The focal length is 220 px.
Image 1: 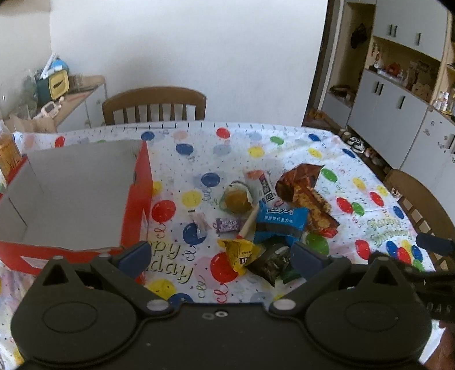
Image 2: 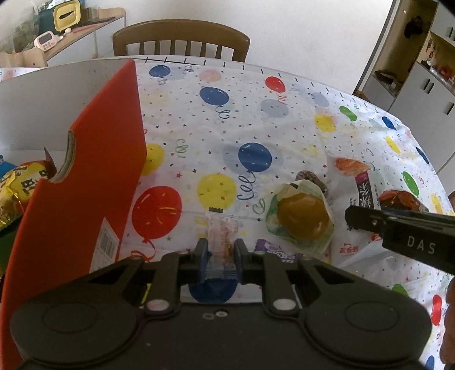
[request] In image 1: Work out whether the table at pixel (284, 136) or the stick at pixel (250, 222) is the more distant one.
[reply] The table.
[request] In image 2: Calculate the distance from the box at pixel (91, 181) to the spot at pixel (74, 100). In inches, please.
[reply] About 4.3 inches.
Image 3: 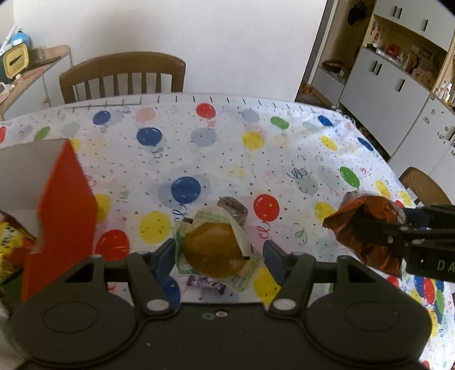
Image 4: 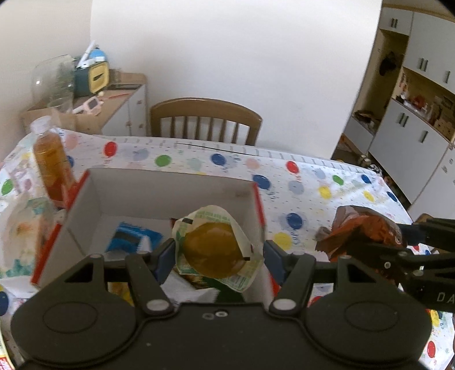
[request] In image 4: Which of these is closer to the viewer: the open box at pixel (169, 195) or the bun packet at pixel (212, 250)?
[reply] The bun packet.
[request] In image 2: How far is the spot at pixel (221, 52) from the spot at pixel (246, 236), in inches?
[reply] About 25.3 inches.
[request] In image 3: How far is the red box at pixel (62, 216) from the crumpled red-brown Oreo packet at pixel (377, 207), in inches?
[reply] About 9.9 inches.
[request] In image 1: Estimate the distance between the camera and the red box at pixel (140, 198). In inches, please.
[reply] About 11.3 inches.
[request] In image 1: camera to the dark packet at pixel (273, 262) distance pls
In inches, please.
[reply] About 10.7 inches.
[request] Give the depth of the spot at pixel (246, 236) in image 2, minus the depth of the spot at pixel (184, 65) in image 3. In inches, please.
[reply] -16.5 inches.
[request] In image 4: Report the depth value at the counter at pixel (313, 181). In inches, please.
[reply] About 21.6 inches.
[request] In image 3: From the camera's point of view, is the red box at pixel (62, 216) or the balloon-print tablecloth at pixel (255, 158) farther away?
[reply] The balloon-print tablecloth.
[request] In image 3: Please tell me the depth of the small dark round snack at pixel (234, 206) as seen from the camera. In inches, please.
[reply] About 9.1 inches.
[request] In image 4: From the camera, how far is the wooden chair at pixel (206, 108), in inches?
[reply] About 31.8 inches.
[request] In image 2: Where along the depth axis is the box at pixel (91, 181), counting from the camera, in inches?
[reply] About 3.9 inches.
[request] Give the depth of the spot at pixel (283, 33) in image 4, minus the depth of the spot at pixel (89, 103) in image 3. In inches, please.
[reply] 20.3 inches.
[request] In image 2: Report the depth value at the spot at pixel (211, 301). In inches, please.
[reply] About 5.4 inches.
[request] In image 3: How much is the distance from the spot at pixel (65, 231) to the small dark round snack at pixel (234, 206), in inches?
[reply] About 6.7 inches.
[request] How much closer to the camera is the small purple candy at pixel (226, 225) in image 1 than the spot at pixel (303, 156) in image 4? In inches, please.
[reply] 11.6 inches.
